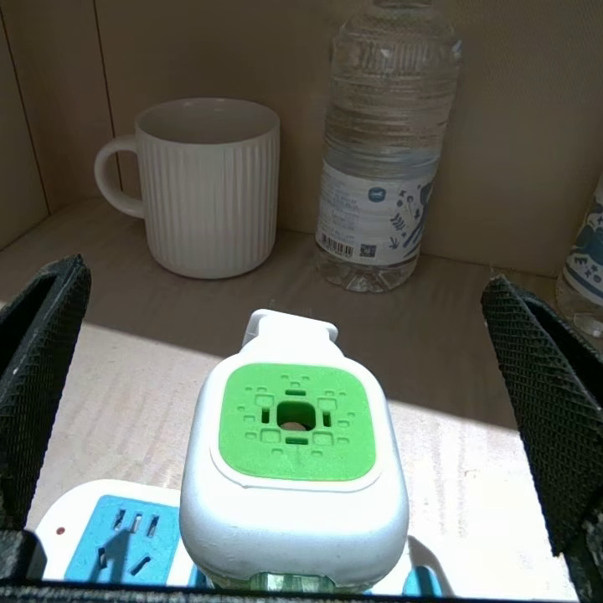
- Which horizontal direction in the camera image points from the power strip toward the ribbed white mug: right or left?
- Right.
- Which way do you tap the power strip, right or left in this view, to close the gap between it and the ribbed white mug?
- Right.
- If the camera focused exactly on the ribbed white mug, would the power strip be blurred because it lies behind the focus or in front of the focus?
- In front of the focus.
